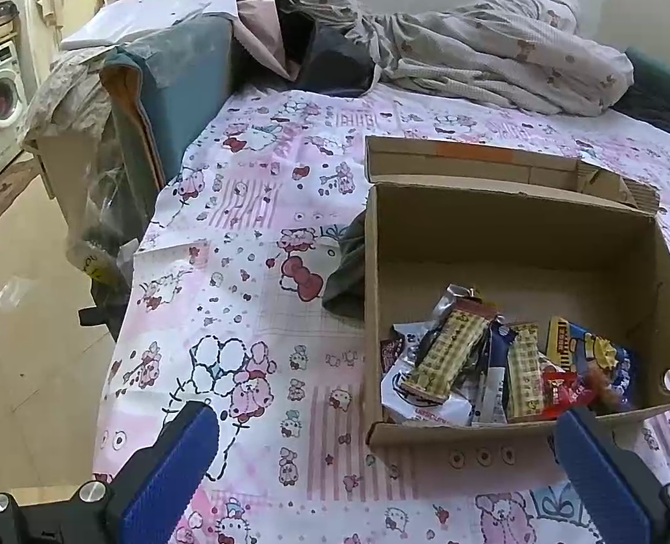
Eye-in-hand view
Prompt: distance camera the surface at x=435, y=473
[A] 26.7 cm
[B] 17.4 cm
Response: A

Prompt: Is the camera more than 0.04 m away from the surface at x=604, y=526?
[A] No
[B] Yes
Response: B

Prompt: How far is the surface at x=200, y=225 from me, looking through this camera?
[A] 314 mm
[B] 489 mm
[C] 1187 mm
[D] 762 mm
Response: B

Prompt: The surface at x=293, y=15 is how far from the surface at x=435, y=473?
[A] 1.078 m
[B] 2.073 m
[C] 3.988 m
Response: A

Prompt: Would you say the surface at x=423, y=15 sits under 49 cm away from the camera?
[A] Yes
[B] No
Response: B

